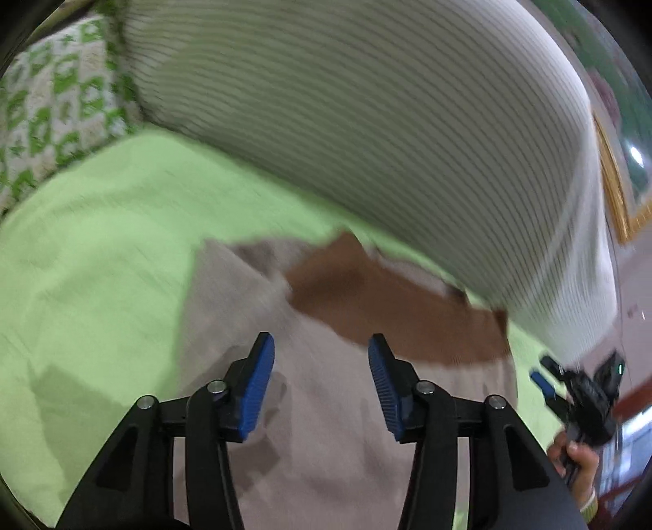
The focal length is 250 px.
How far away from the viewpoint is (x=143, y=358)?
135 millimetres

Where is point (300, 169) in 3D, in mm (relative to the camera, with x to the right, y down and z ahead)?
(-24, -110, 255)

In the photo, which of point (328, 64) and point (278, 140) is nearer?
point (328, 64)

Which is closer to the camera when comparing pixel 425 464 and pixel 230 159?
pixel 425 464

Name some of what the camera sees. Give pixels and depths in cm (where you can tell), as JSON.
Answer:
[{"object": "large striped pillow", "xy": [367, 134], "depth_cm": 20.4}, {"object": "green-and-white patterned cushion", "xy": [52, 106]}, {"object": "green sheet", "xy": [89, 265]}, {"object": "small beige knit sweater", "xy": [326, 428]}]

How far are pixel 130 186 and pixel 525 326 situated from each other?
0.66m

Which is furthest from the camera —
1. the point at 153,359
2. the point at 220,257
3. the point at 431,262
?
the point at 431,262

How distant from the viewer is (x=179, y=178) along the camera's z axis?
0.21m

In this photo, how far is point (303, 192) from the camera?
28.5cm

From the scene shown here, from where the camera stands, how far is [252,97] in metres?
0.20

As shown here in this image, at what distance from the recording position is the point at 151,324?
0.483ft

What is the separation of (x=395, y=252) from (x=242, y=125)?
0.23m

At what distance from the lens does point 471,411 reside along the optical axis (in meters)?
0.07

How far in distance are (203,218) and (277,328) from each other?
122 mm

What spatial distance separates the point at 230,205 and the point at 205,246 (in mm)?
58

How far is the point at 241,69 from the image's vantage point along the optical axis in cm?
17.3

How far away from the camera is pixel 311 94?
0.18m

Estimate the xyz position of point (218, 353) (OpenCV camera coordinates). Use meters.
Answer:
(-0.072, 0.056, 0.157)
